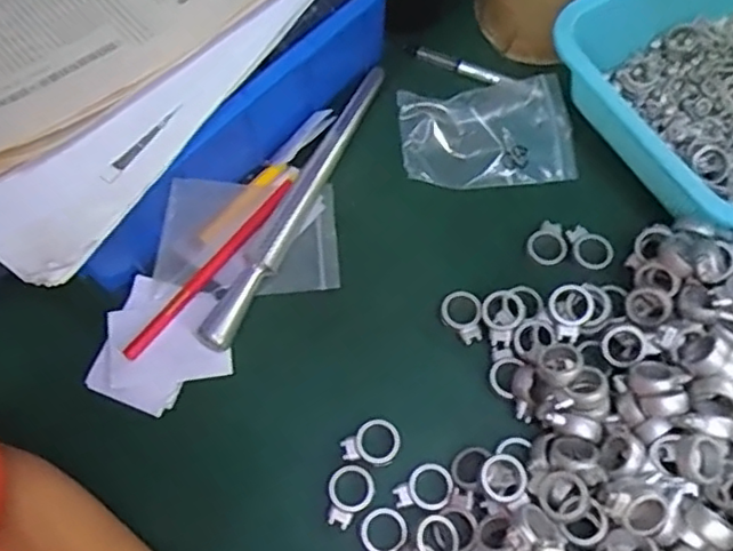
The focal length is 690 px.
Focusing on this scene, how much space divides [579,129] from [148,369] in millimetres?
340

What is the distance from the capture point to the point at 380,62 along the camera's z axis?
1.756 feet

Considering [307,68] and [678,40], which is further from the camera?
[678,40]

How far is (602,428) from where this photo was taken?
39.7cm

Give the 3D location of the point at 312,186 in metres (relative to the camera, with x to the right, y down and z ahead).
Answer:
(-0.038, -0.062, 0.483)

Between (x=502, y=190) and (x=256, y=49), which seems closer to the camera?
(x=256, y=49)

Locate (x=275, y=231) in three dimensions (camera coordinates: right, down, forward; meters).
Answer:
(-0.061, -0.030, 0.464)

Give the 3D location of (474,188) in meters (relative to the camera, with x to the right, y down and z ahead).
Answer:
(0.078, -0.063, 0.496)

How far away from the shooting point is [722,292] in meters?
0.416

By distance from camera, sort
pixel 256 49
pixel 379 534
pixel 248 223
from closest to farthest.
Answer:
pixel 379 534 → pixel 256 49 → pixel 248 223

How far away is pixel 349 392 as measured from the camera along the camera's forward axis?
429 millimetres

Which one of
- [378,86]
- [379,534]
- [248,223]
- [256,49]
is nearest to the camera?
[379,534]

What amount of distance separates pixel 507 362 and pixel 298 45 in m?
0.243

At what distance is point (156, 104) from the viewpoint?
0.418 metres

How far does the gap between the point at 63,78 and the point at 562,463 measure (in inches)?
14.58

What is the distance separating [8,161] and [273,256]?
0.541ft

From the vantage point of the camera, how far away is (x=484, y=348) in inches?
17.24

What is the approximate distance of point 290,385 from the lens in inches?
17.14

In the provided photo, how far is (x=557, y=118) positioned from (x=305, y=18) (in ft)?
0.634

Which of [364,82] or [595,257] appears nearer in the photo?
[595,257]

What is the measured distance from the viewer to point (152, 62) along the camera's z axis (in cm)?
42.6

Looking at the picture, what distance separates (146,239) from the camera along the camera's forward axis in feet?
1.448

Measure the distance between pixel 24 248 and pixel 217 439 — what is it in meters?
0.159
